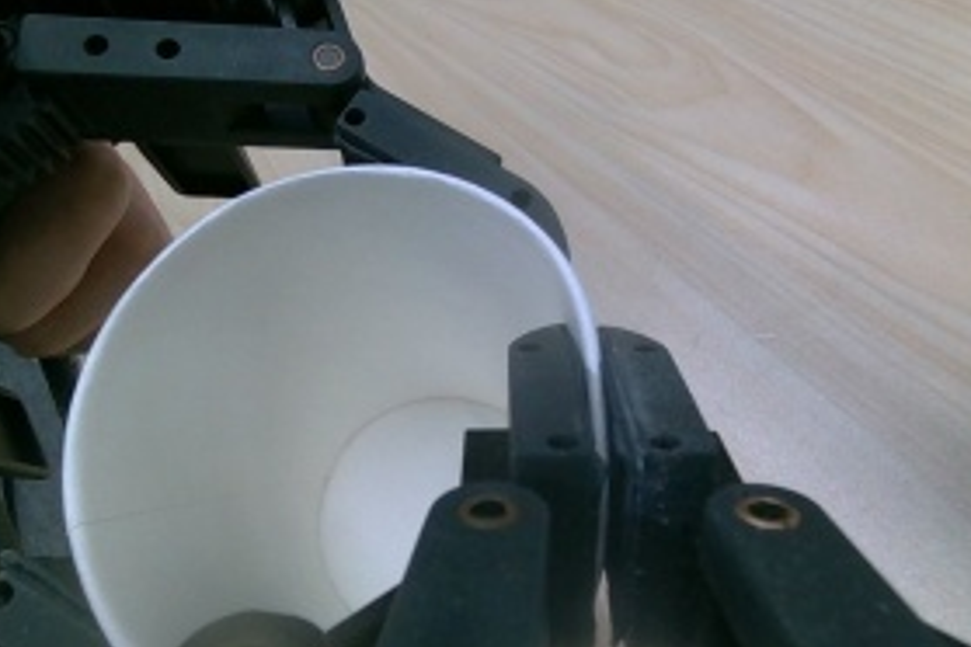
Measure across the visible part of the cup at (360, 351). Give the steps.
Actual span ~ 6.0 cm
Edge pixels: (81, 576), (526, 219)
Span in the image = sqrt((526 - 81)**2 + (576 - 219)**2) = 571 px
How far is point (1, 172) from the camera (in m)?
0.117
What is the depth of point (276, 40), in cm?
11.9
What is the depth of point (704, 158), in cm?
25.2
